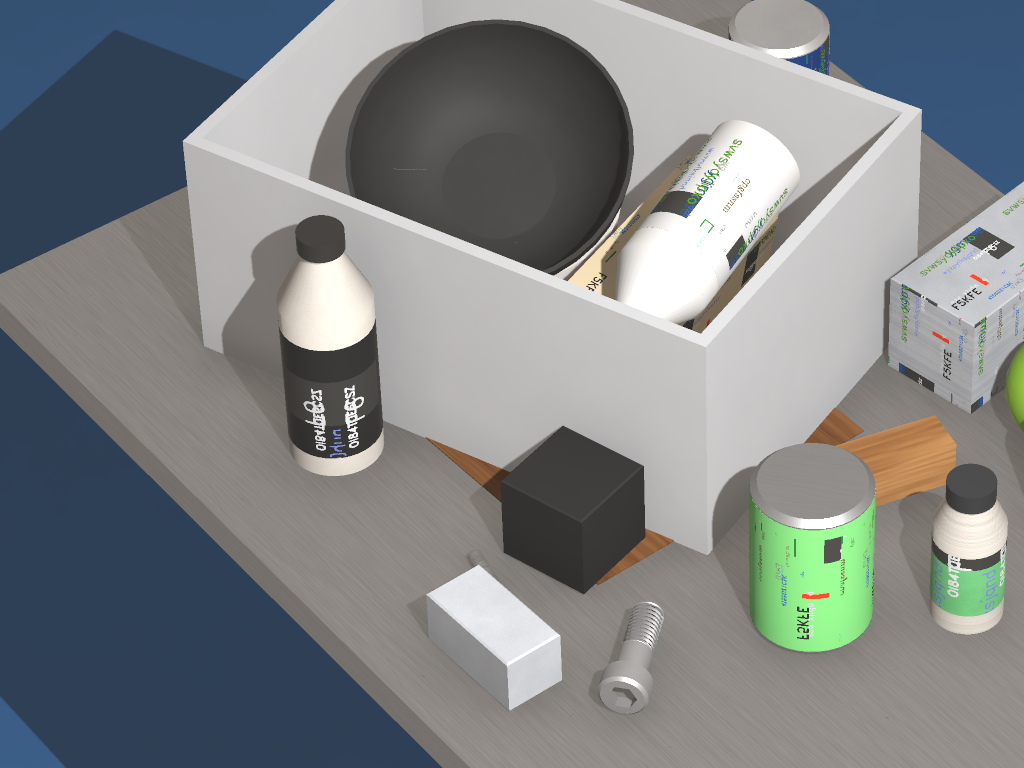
**What's the depth to the cube near x=573, y=509? Use a full sentence.**
The depth of the cube near x=573, y=509 is 2.80 m.

**What's the as-the-crow-flies distance from the block near x=906, y=458 to the cube near x=573, y=509? Use a full sentence.**
The distance from the block near x=906, y=458 to the cube near x=573, y=509 is 0.22 m.

**Estimate depth: the spot at pixel x=659, y=618. Use a full sentence.**
From the lens, the spot at pixel x=659, y=618 is about 2.79 m away.

**Report the depth value at the bolt near x=633, y=662. Use a full sentence.**
From where the picture was taken, the bolt near x=633, y=662 is about 2.74 m away.

**Please report the distance between the lens and the spot at pixel x=282, y=552. Use a full sentence.**
The scene depth at the spot at pixel x=282, y=552 is 2.87 m.

**dist the bolt near x=633, y=662 to the spot at pixel x=367, y=432? Use a full sentence.**
Measured in 3D, the distance from the bolt near x=633, y=662 to the spot at pixel x=367, y=432 is 0.26 m.

